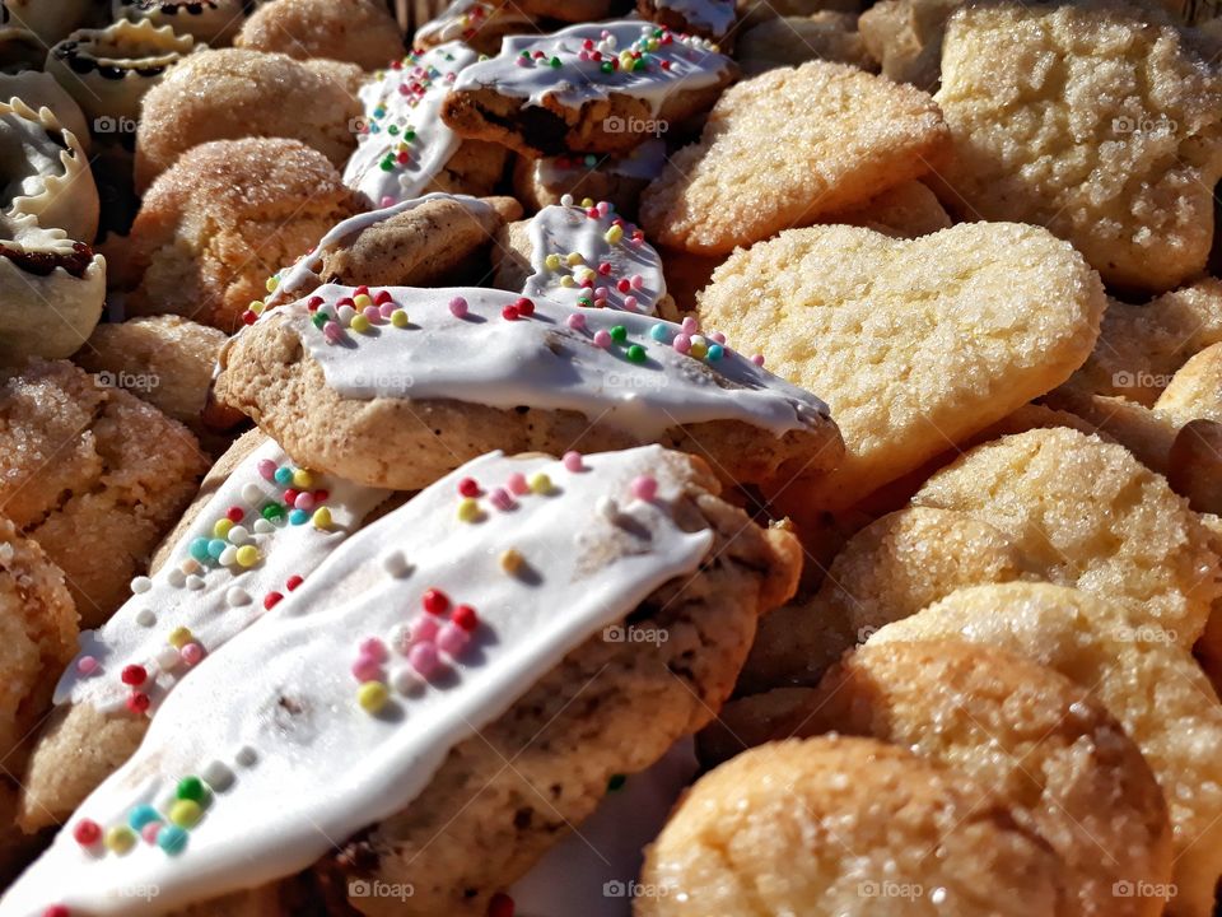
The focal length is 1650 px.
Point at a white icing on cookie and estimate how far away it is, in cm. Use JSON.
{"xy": [540, 361], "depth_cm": 18.3}
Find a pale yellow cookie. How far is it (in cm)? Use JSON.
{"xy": [909, 334], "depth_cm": 20.8}
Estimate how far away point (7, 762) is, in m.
0.177
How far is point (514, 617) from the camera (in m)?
0.160
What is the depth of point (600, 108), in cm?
24.3
